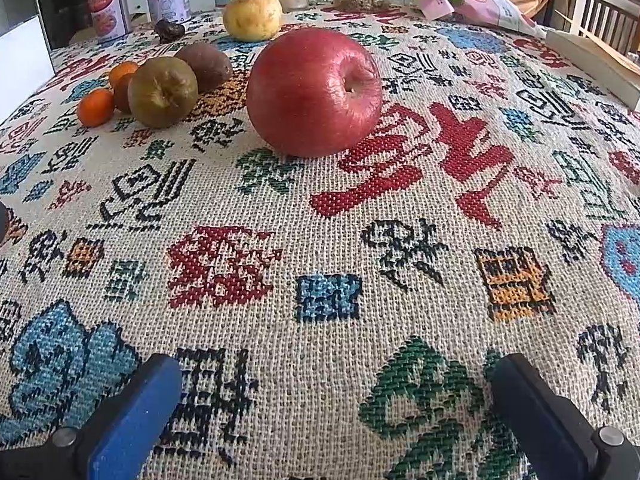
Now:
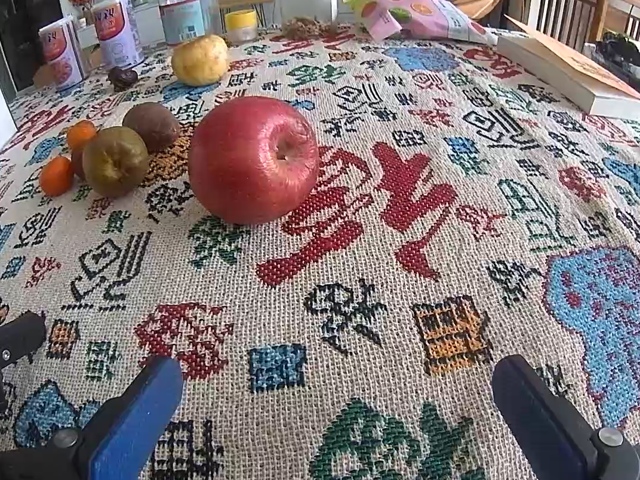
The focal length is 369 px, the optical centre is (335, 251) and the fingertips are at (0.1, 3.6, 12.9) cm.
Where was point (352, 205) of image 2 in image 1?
[411, 153]
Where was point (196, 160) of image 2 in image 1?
[252, 90]
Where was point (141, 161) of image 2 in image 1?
[191, 93]
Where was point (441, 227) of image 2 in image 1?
[500, 183]
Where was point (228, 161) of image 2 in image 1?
[293, 84]
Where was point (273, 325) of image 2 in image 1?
[326, 254]
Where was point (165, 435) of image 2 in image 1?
[189, 365]
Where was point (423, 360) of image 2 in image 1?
[487, 304]
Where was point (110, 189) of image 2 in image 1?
[153, 119]
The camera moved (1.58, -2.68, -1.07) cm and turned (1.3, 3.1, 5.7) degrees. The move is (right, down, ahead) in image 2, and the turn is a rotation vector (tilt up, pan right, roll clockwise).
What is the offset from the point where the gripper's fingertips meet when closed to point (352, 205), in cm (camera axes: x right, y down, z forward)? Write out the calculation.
Match in image 1: (411, 153)
Lens distortion: too large to triangulate
Depth by eye ≈ 20.6 cm
Right of the camera = (x - centre x) · depth / focal length = (352 - 335) · 20.6 / 369 = 0.9 cm
Down from the camera = (y - centre y) · depth / focal length = (205 - 251) · 20.6 / 369 = -2.6 cm
From the fingertips = (right, down, depth) - fingertips = (0.9, -2.6, 20.6) - (0.1, 3.6, 12.9) = (0.8, -6.2, 7.7) cm
Would the fingertips close on that exact spot? no
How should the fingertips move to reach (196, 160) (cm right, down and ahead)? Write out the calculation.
Match in image 1: (252, 90)
Lens distortion: too large to triangulate
Depth by eye ≈ 16.4 cm
Right of the camera ≈ -6.7 cm
Down from the camera ≈ -4.4 cm
From the fingertips = (right, down, depth) - fingertips = (-6.7, -4.4, 16.4) - (0.1, 3.6, 12.9) = (-6.8, -8.0, 3.5) cm
Would the fingertips close on that exact spot? no
